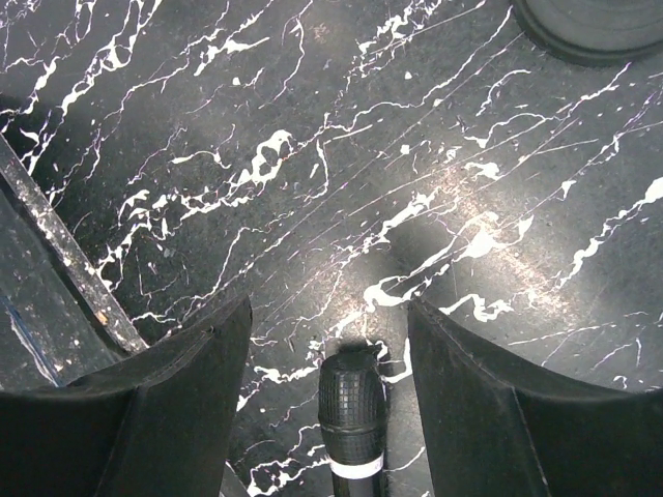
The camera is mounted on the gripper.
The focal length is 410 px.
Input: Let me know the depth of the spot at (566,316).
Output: ~0.254 m.
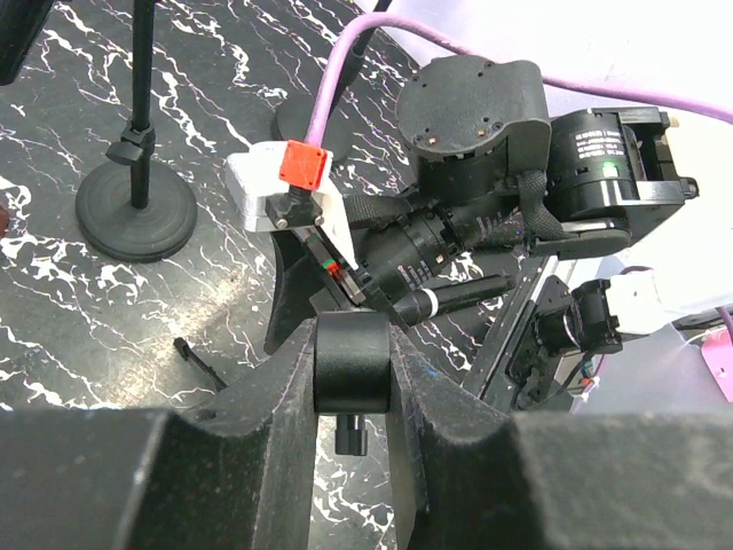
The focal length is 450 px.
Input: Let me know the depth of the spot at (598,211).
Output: ~0.246 m.
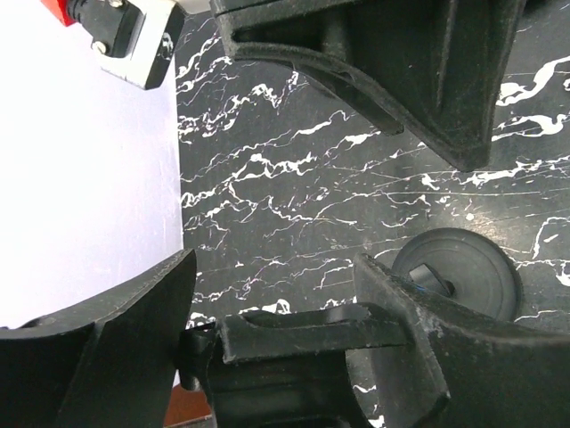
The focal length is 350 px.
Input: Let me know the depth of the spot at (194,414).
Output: ~0.303 m.
